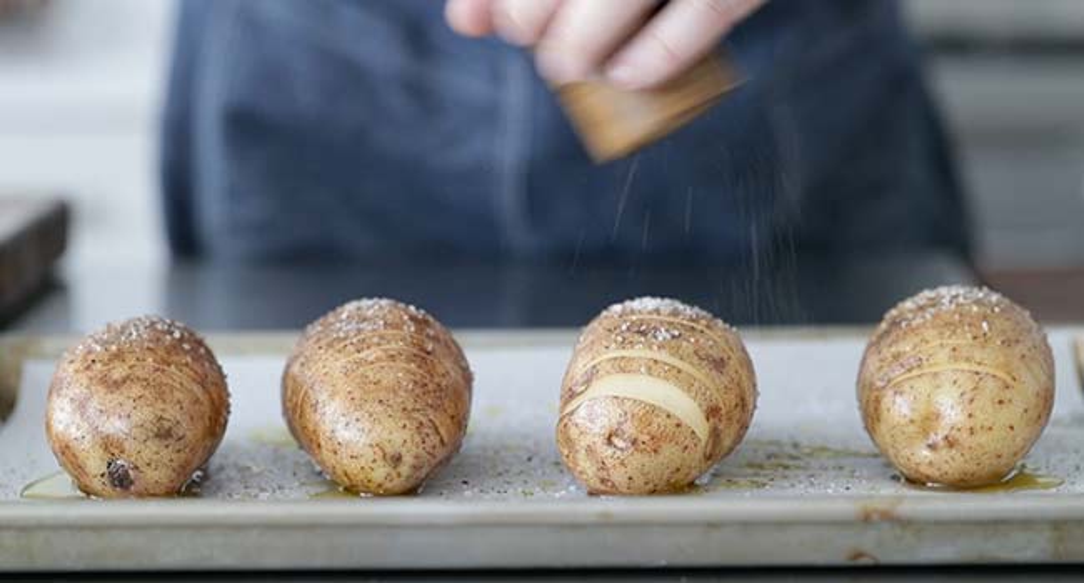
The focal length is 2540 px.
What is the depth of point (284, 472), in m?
0.968
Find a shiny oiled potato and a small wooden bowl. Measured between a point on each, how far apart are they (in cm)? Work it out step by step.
Shiny oiled potato: pixel (652, 398), depth ≈ 90.2 cm
Small wooden bowl: pixel (642, 109), depth ≈ 95.3 cm
Difference across the image ≈ 10.7 cm
Depth difference = 95.3 - 90.2 = 5.1 cm
Total distance = sqrt(difference across the image^2 + depth difference^2) = sqrt(10.7^2 + 5.1^2) = 11.9 cm
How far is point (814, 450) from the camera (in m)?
1.000
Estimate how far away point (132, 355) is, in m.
0.926
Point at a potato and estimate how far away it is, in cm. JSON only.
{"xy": [956, 387], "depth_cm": 91.3}
